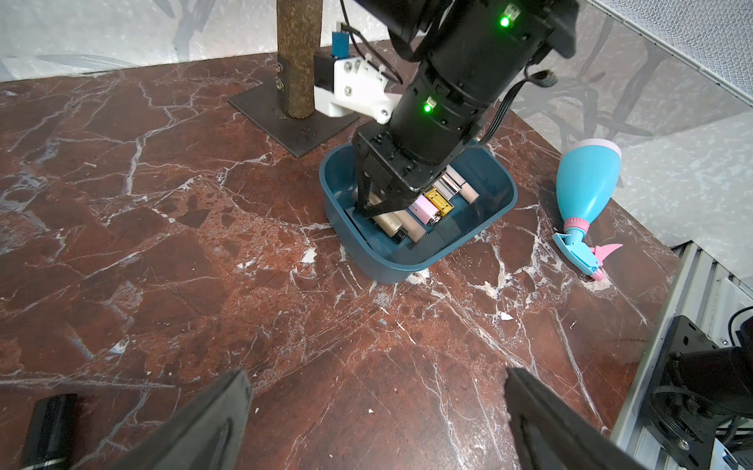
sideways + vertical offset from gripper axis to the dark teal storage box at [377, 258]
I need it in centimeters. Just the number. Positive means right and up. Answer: [0.3, -4.2]
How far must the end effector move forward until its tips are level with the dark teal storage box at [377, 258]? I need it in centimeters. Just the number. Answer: 14.6
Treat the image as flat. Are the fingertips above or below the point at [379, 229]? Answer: below
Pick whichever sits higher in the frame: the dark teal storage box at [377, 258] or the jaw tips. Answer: the dark teal storage box at [377, 258]
